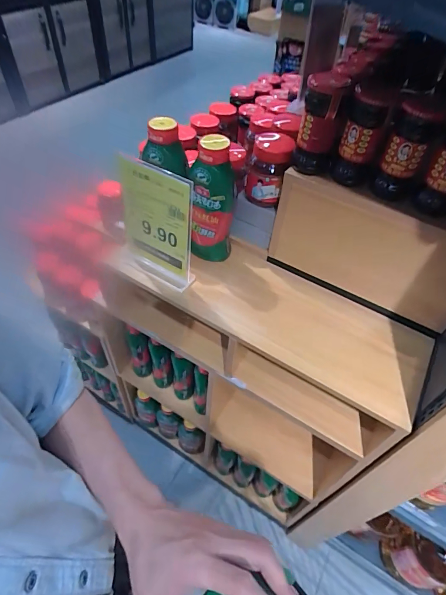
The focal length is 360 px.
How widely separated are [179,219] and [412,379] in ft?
1.535

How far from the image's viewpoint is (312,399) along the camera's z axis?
0.718 meters

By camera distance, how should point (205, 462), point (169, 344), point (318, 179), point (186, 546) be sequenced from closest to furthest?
point (186, 546) < point (318, 179) < point (169, 344) < point (205, 462)

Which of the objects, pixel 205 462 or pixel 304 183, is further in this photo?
pixel 205 462

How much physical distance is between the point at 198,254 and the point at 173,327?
179 mm

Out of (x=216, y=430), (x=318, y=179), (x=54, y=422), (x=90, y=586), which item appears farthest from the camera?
(x=216, y=430)

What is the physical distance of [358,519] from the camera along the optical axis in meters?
0.824

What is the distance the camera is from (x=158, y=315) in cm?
83.6

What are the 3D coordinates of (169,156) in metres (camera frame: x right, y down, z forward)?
(-0.094, -0.250, 0.632)

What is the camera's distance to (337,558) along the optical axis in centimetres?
119.6

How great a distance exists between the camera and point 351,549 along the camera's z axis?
1166mm

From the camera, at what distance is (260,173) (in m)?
0.635

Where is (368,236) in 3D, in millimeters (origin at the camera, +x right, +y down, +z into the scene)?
(244, -102, 598)

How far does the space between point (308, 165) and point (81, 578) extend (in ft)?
1.947

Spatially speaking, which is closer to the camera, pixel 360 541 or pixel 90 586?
pixel 90 586

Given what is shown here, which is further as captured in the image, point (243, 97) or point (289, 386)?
point (243, 97)

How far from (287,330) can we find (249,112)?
537 mm

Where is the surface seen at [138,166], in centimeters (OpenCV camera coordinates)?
(-13.4, -20.7, 56.5)

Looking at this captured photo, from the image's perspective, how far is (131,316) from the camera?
0.850 metres

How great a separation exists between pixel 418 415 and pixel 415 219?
0.965 ft

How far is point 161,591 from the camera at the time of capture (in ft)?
0.923

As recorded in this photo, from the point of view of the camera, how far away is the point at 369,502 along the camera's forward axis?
28.77 inches

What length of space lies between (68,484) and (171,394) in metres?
0.763
